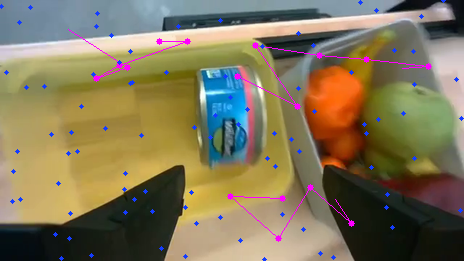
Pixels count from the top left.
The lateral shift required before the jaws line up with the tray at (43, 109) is 6.6 inches left.
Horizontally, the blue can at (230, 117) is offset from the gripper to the left.
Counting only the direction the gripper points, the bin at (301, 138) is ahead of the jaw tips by 4.3 inches.
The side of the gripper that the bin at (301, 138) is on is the right.
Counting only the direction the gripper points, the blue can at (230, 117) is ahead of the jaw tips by 2.1 inches.
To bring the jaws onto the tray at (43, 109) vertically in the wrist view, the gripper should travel 0.3 inches up.
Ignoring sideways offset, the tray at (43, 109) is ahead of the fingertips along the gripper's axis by 3.5 inches.
